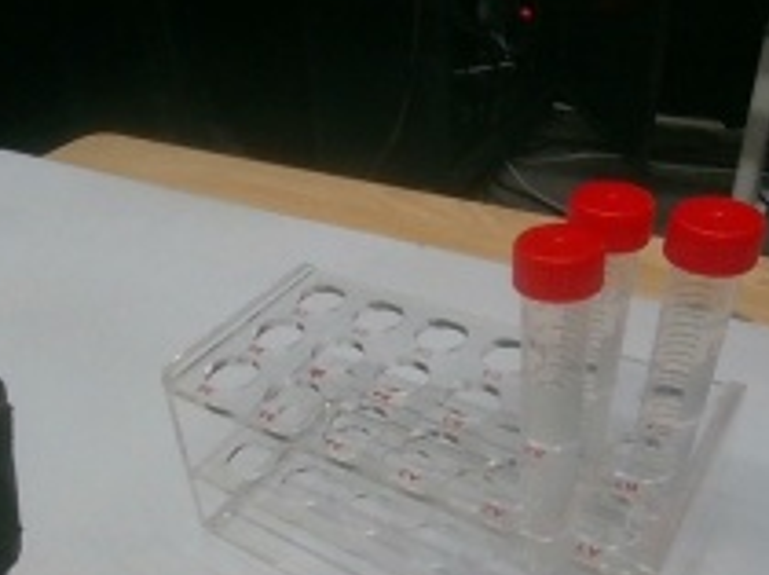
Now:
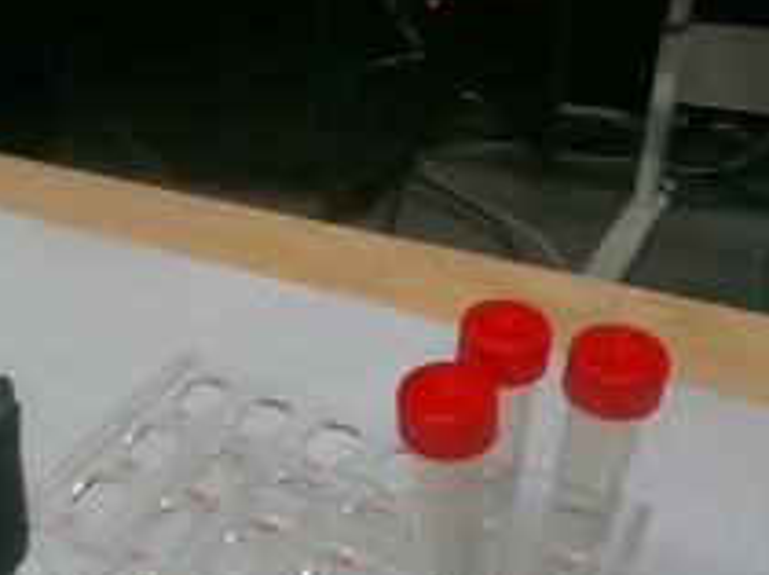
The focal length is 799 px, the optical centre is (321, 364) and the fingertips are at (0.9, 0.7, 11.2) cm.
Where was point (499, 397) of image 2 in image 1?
[605, 258]
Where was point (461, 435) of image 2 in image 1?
[570, 279]
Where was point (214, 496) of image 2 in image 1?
[334, 373]
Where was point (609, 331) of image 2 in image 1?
[708, 200]
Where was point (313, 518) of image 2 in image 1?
[425, 391]
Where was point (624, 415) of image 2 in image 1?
[720, 272]
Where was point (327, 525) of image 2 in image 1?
[438, 397]
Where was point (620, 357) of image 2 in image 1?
[719, 219]
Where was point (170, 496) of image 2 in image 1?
[294, 374]
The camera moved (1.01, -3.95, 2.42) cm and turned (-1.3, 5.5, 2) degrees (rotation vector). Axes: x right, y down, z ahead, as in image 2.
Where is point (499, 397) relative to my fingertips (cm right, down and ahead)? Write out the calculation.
In image 1: (605, 258)
Lens distortion: small
With the camera's turn undone = (605, 258) rotated by (1.3, -5.5, -2) degrees = (518, 234)
Shift in y = 234 - 397 = -163 px
Pixels from centre = 234 - 364 = -130 px
Depth = (focal length · move down - pixels from centre · move ahead) / shift = (799 · (-3.95) - (-130) · 2.42) / (-163) = (-3156.05 - (-314.6)) / (-163) = -2841.45 / (-163) = 17.4 cm
Right of the camera = (x - centre x) · depth / focal length = (499 - 321) · 17.4 / 799 = 3.9 cm
Down from the camera = (y - centre y) · depth / focal length = (397 - 364) · 17.4 / 799 = 0.7 cm
From the fingertips = (right, down, depth) - fingertips = (3.9, 0.7, 17.4) - (0.9, 0.7, 11.2) = (3.0, 0.0, 6.2) cm
If I closed now, would that point be between the fingertips? no
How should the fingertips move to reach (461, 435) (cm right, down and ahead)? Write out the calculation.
In image 1: (570, 279)
Lens distortion: small
With the camera's turn undone = (570, 279) rotated by (1.3, -5.5, -2) degrees = (485, 256)
Shift in y = 256 - 435 = -179 px
Pixels from centre = 256 - 364 = -108 px
Depth = (focal length · move down - pixels from centre · move ahead) / shift = (799 · (-3.95) - (-108) · 2.42) / (-179) = (-3156.05 - (-261.36)) / (-179) = -2894.69 / (-179) = 16.2 cm
Right of the camera = (x - centre x) · depth / focal length = (461 - 321) · 16.2 / 799 = 2.8 cm
Down from the camera = (y - centre y) · depth / focal length = (435 - 364) · 16.2 / 799 = 1.4 cm
From the fingertips = (right, down, depth) - fingertips = (2.8, 1.4, 16.2) - (0.9, 0.7, 11.2) = (1.9, 0.7, 5.0) cm
If I closed now, would that point be between the fingertips? no
